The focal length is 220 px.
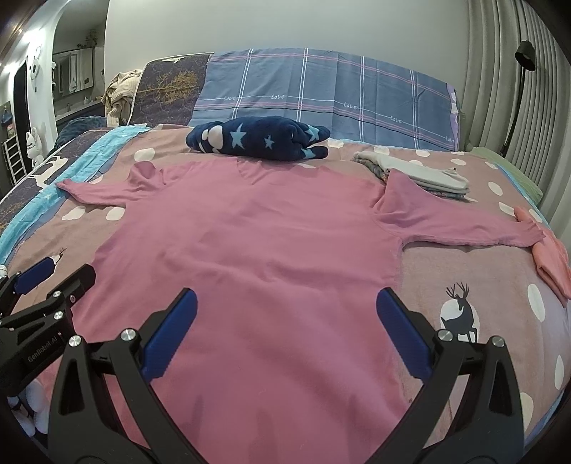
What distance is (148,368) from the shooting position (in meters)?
0.055

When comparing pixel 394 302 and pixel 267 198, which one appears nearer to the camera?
pixel 394 302

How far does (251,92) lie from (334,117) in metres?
0.431

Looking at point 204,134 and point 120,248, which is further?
point 204,134

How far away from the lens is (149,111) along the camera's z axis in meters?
0.956

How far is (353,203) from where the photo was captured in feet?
1.078

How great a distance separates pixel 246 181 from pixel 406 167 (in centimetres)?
31.3

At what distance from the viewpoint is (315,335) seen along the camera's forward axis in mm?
166

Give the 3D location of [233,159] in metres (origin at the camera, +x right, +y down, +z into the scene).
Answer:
(-0.114, -0.146, 0.453)

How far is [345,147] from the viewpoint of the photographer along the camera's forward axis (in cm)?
80.1

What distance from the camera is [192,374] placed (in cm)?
13.0

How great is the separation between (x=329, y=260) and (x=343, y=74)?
1081 mm

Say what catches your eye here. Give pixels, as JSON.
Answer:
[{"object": "bed", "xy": [482, 271]}]

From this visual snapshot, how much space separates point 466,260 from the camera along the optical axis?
23.6cm

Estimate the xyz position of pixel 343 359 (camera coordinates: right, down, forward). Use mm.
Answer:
(46, 107, 148)

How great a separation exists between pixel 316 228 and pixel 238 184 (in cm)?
16.4

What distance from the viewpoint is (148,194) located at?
1.095 ft

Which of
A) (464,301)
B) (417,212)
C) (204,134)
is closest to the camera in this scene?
(464,301)
